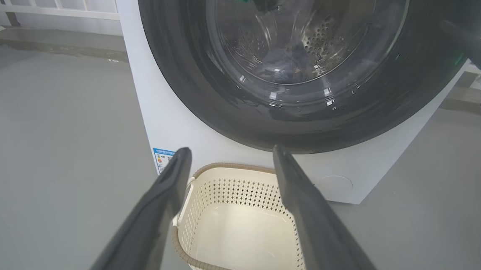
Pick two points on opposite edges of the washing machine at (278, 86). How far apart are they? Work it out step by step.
Real size ≈ 55.9 cm
Opposite edges: (135, 86), (452, 86)
Size in the image = 452 - 135 = 317 px
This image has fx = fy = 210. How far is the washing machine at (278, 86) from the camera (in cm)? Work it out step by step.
Distance from the camera = focal length · real size / size in the image = 210 · 55.9 / 317 = 37.0 cm
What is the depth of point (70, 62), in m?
1.046
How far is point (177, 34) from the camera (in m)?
0.317
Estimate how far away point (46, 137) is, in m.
0.657
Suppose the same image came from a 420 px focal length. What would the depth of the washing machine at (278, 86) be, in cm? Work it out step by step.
Distance from the camera = focal length · real size / size in the image = 420 · 55.9 / 317 = 74.1 cm
